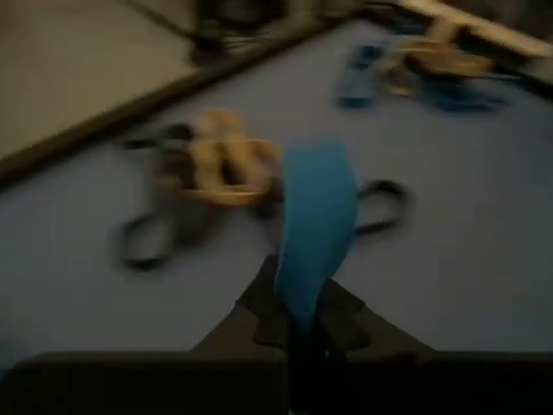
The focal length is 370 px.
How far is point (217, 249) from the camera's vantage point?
1.056 feet

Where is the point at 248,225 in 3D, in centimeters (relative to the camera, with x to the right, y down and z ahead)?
(-2.6, 1.6, 34.3)

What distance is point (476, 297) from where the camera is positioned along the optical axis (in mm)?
324

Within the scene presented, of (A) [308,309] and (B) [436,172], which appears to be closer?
(A) [308,309]

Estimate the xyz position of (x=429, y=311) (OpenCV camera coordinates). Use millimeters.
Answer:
(124, 85, 310)

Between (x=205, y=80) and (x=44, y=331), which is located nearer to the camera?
(x=44, y=331)

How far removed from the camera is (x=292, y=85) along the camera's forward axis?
501 mm

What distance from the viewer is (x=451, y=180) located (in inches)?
16.39

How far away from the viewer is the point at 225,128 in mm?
403

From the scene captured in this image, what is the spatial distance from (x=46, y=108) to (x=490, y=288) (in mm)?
1917

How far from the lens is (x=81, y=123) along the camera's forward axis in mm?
379

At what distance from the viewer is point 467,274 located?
338 millimetres

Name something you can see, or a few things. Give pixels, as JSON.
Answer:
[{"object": "blue rubber band", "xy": [313, 231]}]

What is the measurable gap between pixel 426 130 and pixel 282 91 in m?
0.187

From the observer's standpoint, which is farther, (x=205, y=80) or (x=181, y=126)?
(x=205, y=80)

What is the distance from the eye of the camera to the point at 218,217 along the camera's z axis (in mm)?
327

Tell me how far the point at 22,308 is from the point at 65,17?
8.377ft

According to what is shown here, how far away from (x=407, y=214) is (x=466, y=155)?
136 mm
